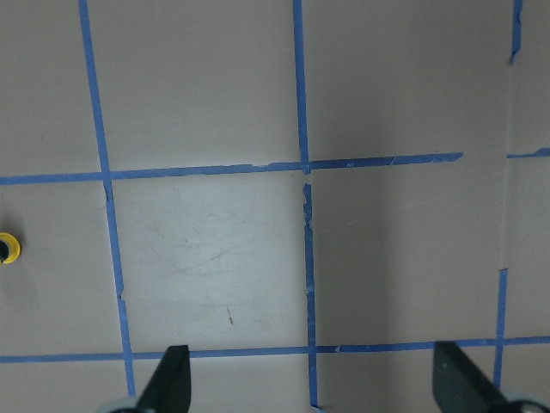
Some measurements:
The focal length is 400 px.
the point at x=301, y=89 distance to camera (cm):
46
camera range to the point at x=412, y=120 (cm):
47
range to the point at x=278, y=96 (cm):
46
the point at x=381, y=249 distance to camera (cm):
50
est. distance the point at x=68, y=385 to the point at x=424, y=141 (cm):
56
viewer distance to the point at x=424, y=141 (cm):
47
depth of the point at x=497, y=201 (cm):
48
